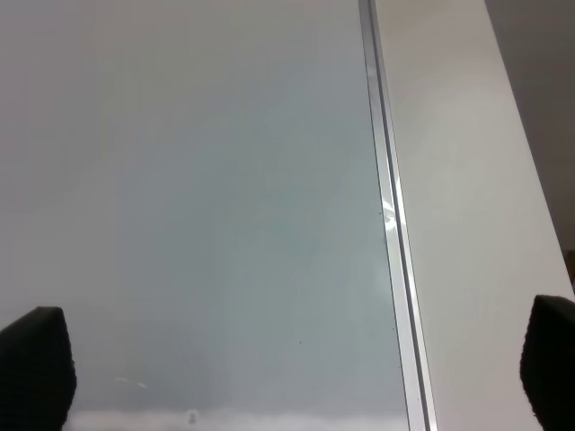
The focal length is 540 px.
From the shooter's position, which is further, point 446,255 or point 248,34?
point 248,34

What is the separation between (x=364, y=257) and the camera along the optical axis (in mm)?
414

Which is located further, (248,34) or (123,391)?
(248,34)

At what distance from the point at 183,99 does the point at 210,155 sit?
2.74 inches

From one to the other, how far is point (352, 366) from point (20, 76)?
383 millimetres

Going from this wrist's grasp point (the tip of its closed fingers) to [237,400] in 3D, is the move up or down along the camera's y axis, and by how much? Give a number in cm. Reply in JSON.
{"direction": "down", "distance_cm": 8.6}

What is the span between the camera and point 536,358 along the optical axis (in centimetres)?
11.7

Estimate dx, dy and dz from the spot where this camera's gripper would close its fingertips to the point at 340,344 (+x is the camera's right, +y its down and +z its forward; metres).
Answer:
(0.034, 0.056, 0.254)

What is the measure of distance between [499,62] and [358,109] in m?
0.170

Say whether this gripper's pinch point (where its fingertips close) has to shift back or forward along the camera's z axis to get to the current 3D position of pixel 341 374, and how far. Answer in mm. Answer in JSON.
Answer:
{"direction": "forward", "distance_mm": 242}

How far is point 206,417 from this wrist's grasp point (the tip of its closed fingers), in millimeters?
247

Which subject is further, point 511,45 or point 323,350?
point 511,45

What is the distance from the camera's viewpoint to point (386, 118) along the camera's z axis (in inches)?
19.47

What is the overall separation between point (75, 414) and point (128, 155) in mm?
206

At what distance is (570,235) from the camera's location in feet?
3.680

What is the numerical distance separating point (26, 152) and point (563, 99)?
0.779 meters

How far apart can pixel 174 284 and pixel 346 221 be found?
14.2 centimetres

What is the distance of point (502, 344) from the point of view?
0.378 m

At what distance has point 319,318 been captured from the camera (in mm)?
384

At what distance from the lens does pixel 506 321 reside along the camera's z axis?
0.388 meters

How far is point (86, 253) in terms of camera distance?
15.82 inches

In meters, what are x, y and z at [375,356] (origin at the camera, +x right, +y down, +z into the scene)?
(0.061, 0.094, 0.370)

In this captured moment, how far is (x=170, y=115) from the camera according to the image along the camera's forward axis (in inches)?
18.85

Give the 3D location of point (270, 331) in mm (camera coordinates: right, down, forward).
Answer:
(-10, 79, 377)

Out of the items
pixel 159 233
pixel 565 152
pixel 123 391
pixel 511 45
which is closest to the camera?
pixel 123 391

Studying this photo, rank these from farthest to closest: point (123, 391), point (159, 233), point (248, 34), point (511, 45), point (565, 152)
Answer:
point (565, 152) → point (511, 45) → point (248, 34) → point (159, 233) → point (123, 391)

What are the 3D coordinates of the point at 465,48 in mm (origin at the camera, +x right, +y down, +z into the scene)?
(186, -176, 564)
